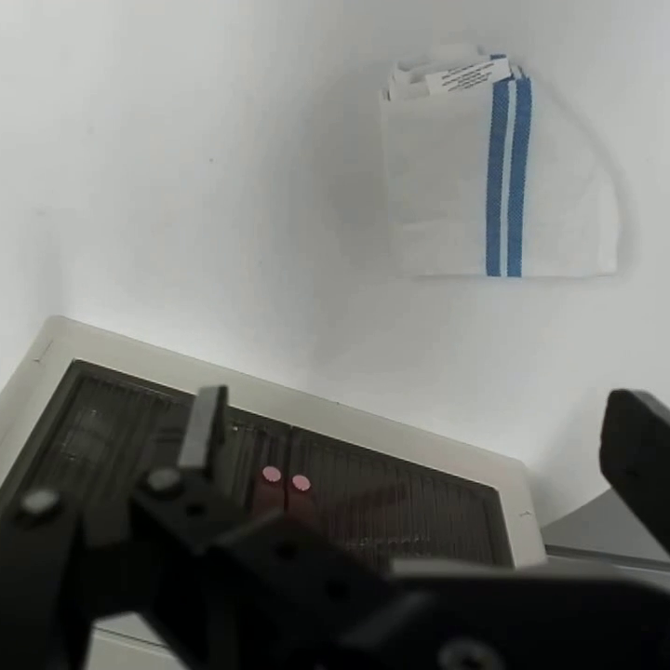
How wide must the gripper open to fit around the white towel seen at <501, 187>? (in mm) Use a full sentence.
The real width of the white towel seen at <501, 187> is roughly 148 mm.

Please tell me the depth of the white towel seen at <501, 187> as seen from the camera. (in mm) Use a full sentence.
From the lens, the white towel seen at <501, 187> is about 496 mm away.

